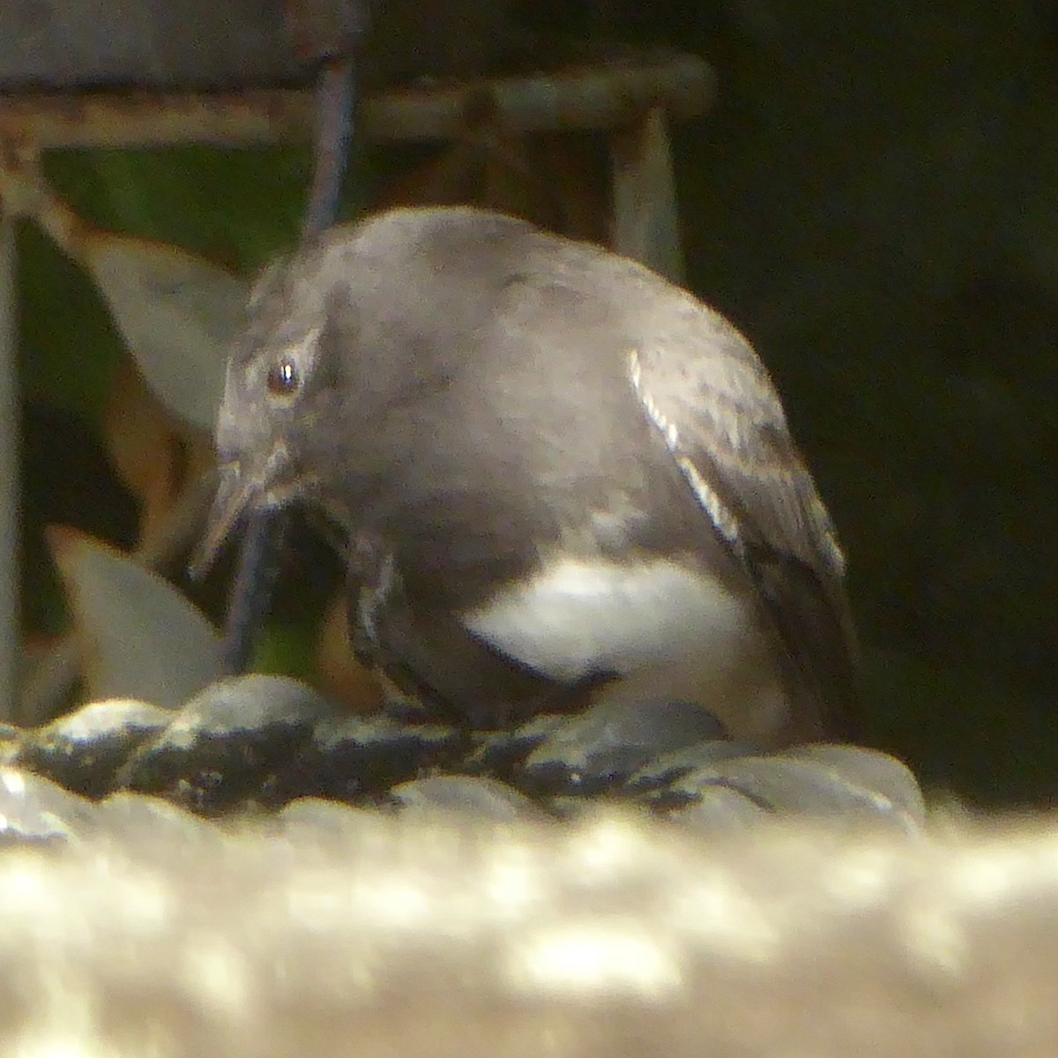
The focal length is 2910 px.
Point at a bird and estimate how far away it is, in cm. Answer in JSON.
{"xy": [539, 476], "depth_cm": 41.1}
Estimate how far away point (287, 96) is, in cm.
43.7
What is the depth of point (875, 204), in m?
0.575
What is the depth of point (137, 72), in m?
0.424
